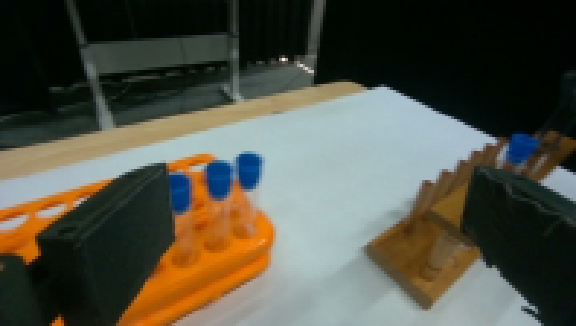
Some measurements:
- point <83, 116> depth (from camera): 1.60 meters
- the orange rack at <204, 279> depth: 0.20 meters
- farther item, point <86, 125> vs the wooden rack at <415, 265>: point <86, 125>
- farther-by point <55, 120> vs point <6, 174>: 1.21 meters
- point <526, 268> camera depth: 0.07 meters
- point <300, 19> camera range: 2.45 meters
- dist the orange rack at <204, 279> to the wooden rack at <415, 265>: 0.17 meters
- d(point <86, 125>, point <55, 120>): 0.17 meters
